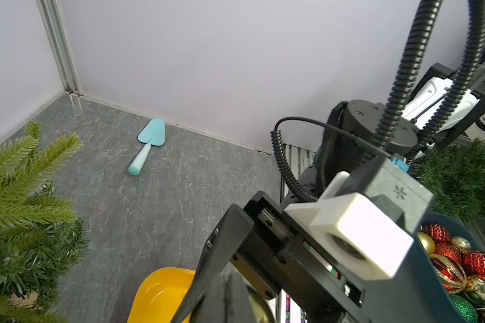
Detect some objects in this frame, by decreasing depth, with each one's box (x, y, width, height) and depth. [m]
- teal trowel: [128, 118, 37, 58], 0.676 m
- red ornament ball: [422, 223, 29, 20], 0.588 m
- red ornament ball: [434, 243, 28, 22], 0.548 m
- red ornament ball: [430, 254, 37, 40], 0.496 m
- green artificial pine branch: [25, 120, 17, 19], 0.258 m
- green artificial pine branch: [2, 133, 80, 67], 0.215 m

